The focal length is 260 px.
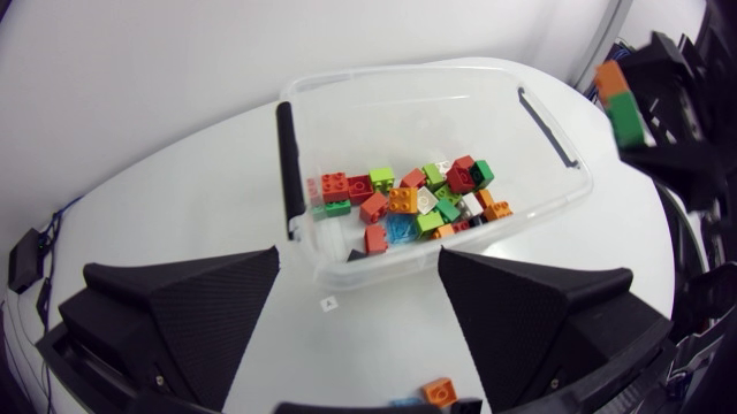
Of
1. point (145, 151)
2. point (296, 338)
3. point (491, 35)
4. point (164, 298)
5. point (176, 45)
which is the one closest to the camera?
point (164, 298)

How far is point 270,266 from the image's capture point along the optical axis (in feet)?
0.320

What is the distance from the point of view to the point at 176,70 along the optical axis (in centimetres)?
32.4

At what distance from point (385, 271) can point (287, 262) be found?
20.2 centimetres

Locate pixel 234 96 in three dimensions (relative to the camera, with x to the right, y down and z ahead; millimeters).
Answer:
(-231, -172, 430)

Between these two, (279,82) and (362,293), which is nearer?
(362,293)

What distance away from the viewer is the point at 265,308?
279mm

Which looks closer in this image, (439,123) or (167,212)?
(439,123)

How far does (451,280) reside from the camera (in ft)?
0.307

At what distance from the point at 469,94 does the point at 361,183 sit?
0.182 m

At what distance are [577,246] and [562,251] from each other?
46mm

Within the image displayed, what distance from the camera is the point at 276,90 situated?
470 mm

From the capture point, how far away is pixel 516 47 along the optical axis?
2.257ft

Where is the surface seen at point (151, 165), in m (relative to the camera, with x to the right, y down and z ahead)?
(-0.394, -0.043, 0.384)

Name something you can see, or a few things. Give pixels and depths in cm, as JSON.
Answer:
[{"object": "black strip handle", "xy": [288, 161], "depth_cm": 17.1}]

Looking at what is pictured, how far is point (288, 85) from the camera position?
0.727ft

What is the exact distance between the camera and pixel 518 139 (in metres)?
0.279

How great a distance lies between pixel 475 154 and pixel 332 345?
0.325 metres
